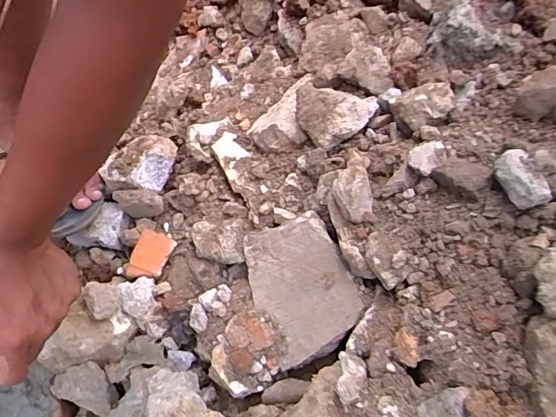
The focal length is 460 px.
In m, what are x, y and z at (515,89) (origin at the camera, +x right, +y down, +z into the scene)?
(0.231, -0.116, 0.458)

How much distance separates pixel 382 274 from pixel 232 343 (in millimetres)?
166

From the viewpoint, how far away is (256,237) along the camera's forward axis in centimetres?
49.1

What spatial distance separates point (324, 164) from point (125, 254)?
0.280 m

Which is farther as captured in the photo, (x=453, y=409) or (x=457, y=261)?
(x=457, y=261)

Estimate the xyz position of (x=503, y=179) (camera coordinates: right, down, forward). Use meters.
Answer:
(0.176, -0.022, 0.366)

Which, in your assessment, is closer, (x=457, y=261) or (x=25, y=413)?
(x=457, y=261)

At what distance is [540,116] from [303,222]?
0.239m

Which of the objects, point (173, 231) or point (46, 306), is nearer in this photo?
point (46, 306)

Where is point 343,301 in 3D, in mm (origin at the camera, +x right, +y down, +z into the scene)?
(61, 88, 436)

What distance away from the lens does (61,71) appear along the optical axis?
28.6 centimetres

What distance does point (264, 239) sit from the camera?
486 millimetres

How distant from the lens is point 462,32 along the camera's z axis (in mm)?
491

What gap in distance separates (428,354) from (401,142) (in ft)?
0.667

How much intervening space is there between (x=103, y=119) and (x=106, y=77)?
0.091 feet

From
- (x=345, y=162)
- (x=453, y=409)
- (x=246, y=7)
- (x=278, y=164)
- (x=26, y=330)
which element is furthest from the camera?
(x=246, y=7)

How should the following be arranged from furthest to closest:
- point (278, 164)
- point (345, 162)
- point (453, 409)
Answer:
point (278, 164) → point (345, 162) → point (453, 409)

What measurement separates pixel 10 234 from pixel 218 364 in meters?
0.224

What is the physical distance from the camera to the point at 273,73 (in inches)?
23.98

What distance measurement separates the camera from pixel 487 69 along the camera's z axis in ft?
1.619

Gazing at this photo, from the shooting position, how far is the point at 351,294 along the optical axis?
1.422 feet

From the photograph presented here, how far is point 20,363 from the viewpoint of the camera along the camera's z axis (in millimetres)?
379

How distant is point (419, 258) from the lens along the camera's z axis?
395 mm
